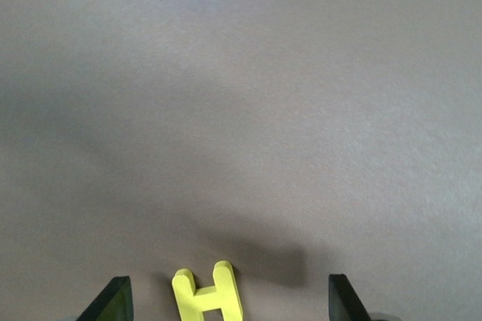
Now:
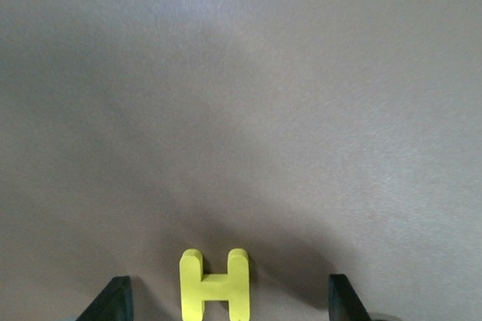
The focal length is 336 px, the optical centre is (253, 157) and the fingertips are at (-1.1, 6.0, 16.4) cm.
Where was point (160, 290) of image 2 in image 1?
[157, 304]
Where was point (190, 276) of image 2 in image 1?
[183, 293]
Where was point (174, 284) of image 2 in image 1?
[170, 298]
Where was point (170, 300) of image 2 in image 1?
[167, 313]
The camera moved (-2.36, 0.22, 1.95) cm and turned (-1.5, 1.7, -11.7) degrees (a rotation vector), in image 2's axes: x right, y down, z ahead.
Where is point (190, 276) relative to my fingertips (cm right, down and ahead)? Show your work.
Same point in image 1: (183, 293)
Lens distortion: small
Without the rotation = (183, 293) rotated by (1.5, -1.7, 11.7) degrees = (148, 266)
Parallax in x = 148 - 190 = -42 px
Pixels from centre = 148 - 253 = -105 px
Depth = (focal length * move right - pixels from centre * move ahead) / parallax = (336 * (-2.36) - (-105) * 1.95) / (-42) = (-792.96 - (-204.75)) / (-42) = -588.21 / (-42) = 14.0 cm
Right of the camera = (x - centre x) * depth / focal length = (190 - 253) * 14.0 / 336 = -2.6 cm
Down from the camera = (y - centre y) * depth / focal length = (276 - 157) * 14.0 / 336 = 5.0 cm
Offset = (right, down, depth) - fingertips = (-2.6, 5.0, 14.0) - (-1.1, 6.0, 16.4) = (-1.5, -1.0, -2.4) cm
Between the fingers? maybe
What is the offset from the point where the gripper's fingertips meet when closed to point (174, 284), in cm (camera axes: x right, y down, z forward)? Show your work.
Same point in image 1: (170, 298)
Lens distortion: small
Without the rotation = (170, 298) rotated by (1.5, -1.7, 11.7) degrees = (134, 268)
Parallax in x = 134 - 174 = -40 px
Pixels from centre = 134 - 253 = -119 px
Depth = (focal length * move right - pixels from centre * move ahead) / parallax = (336 * (-2.36) - (-119) * 1.95) / (-40) = (-792.96 - (-232.05)) / (-40) = -560.91 / (-40) = 14.0 cm
Right of the camera = (x - centre x) * depth / focal length = (174 - 253) * 14.0 / 336 = -3.3 cm
Down from the camera = (y - centre y) * depth / focal length = (284 - 157) * 14.0 / 336 = 5.3 cm
Offset = (right, down, depth) - fingertips = (-3.3, 5.3, 14.0) - (-1.1, 6.0, 16.4) = (-2.2, -0.7, -2.4) cm
Between the fingers? maybe
